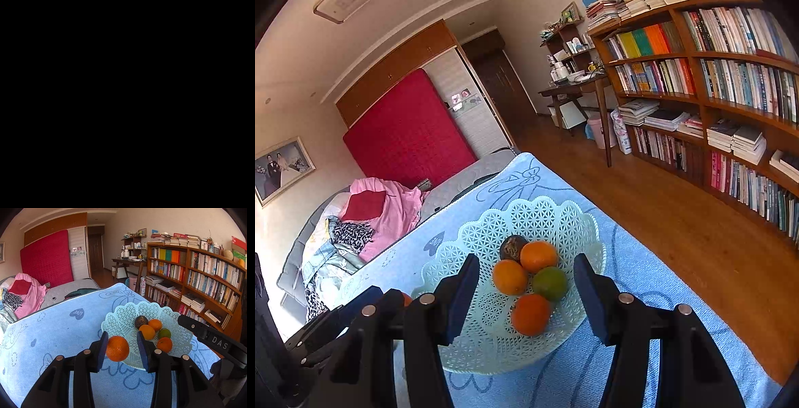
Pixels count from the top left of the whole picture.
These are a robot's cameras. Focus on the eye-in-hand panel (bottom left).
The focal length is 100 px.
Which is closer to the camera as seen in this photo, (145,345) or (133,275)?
(145,345)

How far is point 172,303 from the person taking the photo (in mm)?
1396

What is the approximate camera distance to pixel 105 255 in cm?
429.1

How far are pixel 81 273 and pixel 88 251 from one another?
2.657 ft

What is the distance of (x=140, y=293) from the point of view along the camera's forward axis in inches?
80.66

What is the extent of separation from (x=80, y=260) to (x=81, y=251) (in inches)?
14.36

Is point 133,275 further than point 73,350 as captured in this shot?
Yes

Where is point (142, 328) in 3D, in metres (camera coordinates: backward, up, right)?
(-0.229, -0.046, 0.048)

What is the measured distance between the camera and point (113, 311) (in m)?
0.338

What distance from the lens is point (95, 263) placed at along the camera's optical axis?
15.333 feet

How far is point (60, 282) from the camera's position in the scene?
2338 mm

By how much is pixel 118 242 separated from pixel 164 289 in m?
2.535

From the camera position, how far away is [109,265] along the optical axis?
13.349 ft

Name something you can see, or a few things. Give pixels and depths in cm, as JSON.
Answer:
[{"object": "orange", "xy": [117, 348], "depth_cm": 11.1}]

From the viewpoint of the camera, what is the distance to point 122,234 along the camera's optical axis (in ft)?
7.790

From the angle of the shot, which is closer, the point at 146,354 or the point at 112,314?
the point at 146,354

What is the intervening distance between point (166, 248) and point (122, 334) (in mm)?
1584

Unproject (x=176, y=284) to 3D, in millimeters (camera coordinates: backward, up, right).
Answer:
(-1391, 425, 906)
